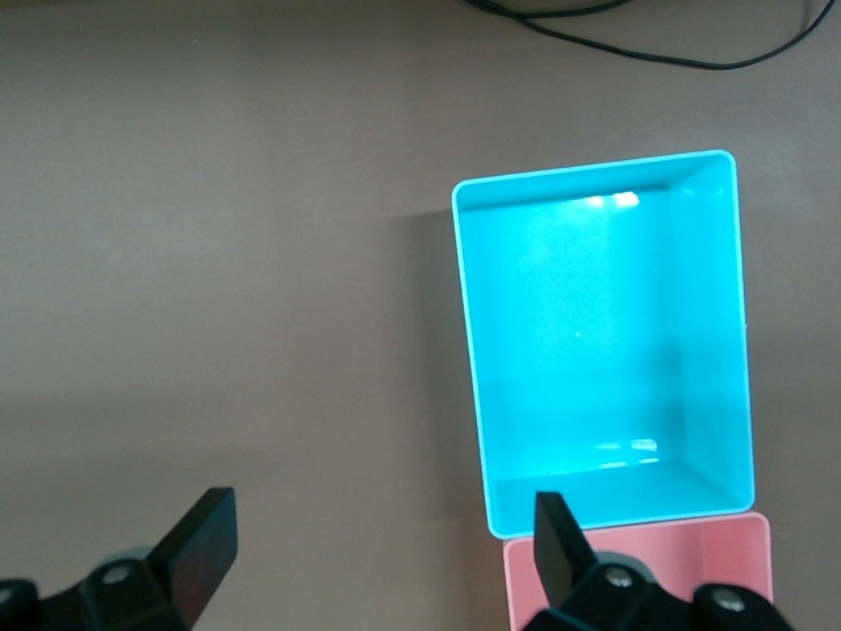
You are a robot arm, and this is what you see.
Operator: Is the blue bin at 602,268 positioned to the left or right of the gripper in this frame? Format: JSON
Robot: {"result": "right"}
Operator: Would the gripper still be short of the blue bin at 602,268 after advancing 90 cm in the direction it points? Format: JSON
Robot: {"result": false}
